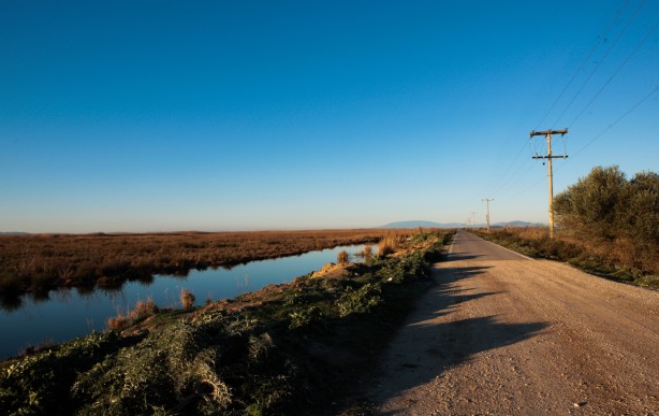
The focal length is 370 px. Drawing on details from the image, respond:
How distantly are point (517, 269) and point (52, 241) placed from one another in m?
67.0

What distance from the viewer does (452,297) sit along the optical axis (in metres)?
12.1

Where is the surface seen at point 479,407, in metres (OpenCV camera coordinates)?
(1.90, 2.54, 4.70)

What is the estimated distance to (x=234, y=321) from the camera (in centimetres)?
619

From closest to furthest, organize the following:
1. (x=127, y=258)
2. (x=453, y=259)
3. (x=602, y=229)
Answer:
(x=602, y=229) < (x=453, y=259) < (x=127, y=258)

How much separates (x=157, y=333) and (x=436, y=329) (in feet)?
19.3

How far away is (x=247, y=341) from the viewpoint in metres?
5.73

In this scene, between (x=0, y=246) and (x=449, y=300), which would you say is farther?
(x=0, y=246)

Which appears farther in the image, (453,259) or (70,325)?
(453,259)

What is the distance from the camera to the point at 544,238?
31.9 metres

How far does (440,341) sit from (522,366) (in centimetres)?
174

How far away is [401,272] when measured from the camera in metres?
15.0

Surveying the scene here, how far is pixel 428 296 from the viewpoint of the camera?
12480mm

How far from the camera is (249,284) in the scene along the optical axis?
2275cm

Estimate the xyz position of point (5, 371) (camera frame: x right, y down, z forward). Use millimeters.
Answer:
(-4405, 2225, 4933)

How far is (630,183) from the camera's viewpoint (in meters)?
18.2

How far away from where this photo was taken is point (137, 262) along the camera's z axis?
1107 inches

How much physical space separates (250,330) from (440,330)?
457cm

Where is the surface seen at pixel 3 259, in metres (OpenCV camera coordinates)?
(-26.61, 4.24, 29.70)

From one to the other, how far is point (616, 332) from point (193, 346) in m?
8.34

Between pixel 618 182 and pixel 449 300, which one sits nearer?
pixel 449 300

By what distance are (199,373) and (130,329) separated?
264 inches

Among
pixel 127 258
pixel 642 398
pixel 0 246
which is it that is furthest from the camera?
pixel 0 246
